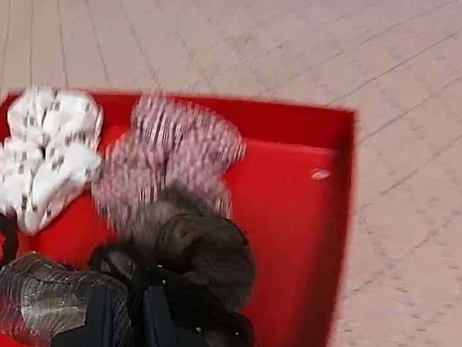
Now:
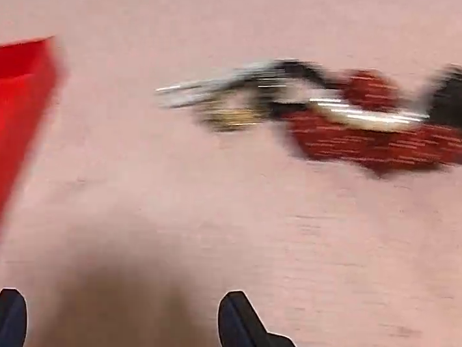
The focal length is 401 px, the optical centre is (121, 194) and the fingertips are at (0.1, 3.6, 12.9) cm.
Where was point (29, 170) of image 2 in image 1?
[332, 319]
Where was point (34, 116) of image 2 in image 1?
[343, 230]
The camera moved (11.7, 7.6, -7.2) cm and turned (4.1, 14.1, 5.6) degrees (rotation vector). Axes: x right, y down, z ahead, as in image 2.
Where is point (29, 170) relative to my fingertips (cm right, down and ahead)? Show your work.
Same point in image 1: (332, 319)
Lens distortion: too large to triangulate
Depth by eye ≈ 24.6 cm
Right of the camera ≈ -5.8 cm
Down from the camera ≈ -1.5 cm
From the fingertips = (right, down, depth) - fingertips = (-5.8, -1.5, 24.6) - (0.1, 3.6, 12.9) = (-5.9, -5.1, 11.7) cm
Between the fingers? no
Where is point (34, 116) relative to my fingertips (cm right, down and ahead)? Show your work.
Same point in image 1: (343, 230)
Lens distortion: too large to triangulate
Depth by eye ≈ 25.6 cm
Right of the camera ≈ -5.7 cm
Down from the camera ≈ -5.1 cm
From the fingertips = (right, down, depth) - fingertips = (-5.7, -5.1, 25.6) - (0.1, 3.6, 12.9) = (-5.8, -8.7, 12.7) cm
Between the fingers? no
